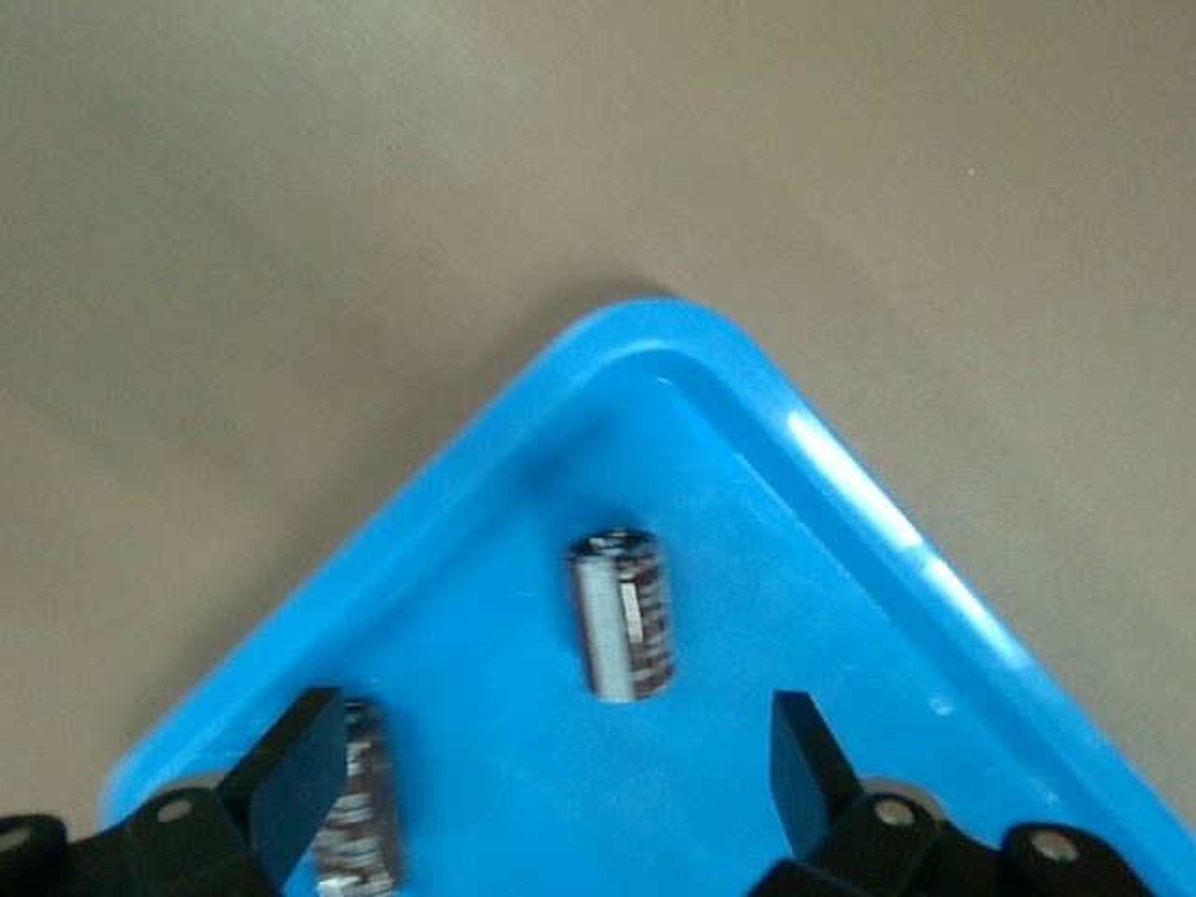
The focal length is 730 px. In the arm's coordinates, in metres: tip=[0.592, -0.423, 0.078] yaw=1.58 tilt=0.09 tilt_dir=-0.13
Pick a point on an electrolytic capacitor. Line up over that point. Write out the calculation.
Electrolytic capacitor: at (621, 613)
Spot straight below the gripper: (572, 626)
Error right in the picture ~ 0.015 m
Error up in the picture ~ 0.005 m
Picture right, in the arm's axes = (cos(yaw), sin(yaw)) = (cos(1.58), sin(1.58)) = (-0.009, 1.000)
Picture up, in the arm's axes = (-sin(yaw), cos(yaw)) = (-1.000, -0.009)
Move = error right * picture right + error up * picture up = 0.015 * (-0.009, 1.000) + 0.005 * (-1.000, -0.009) = (-0.005, 0.015) m
New position = tip + move = (0.592, -0.423) + (-0.005, 0.015) = (0.587, -0.408) m
Length of the move = sqrt((-0.005)**2 + 0.015**2) = 0.016 m
Already lined up (within 0.02 m)? 0.016 < 0.02, so yes
